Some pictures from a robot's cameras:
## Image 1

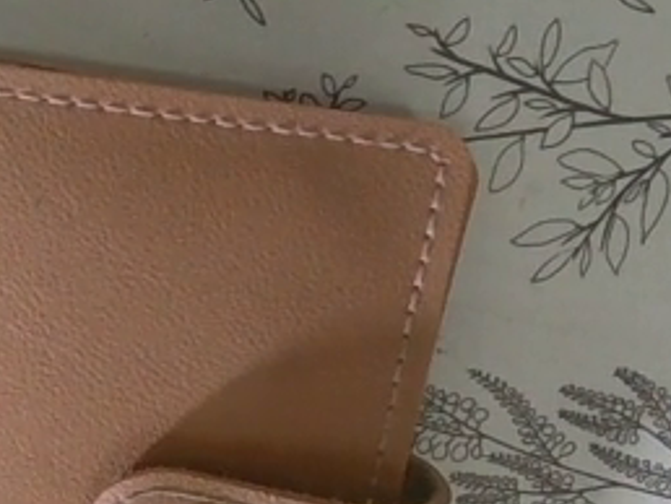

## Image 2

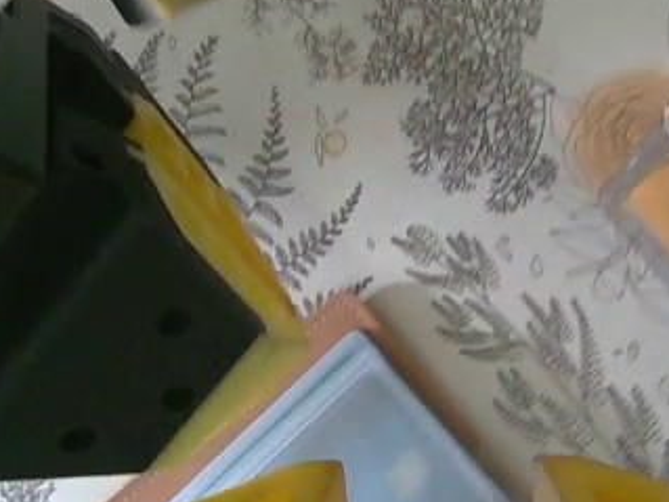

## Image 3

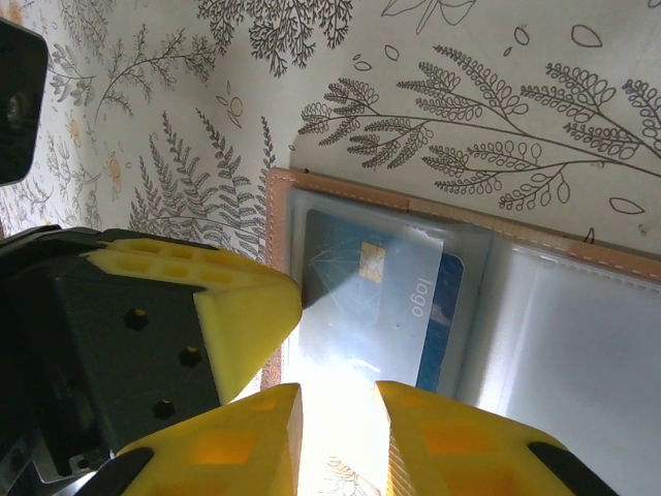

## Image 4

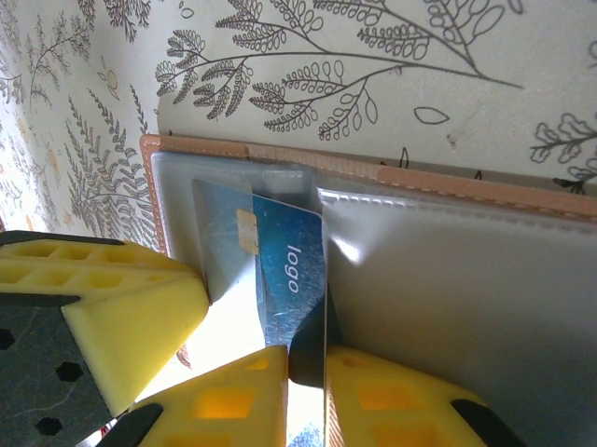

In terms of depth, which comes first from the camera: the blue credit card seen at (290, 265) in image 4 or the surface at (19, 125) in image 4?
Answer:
blue credit card seen at (290, 265) in image 4
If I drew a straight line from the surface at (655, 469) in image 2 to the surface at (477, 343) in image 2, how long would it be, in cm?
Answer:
6
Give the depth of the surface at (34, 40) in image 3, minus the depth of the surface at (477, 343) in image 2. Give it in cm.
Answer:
-11
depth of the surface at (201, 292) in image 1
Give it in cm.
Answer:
11
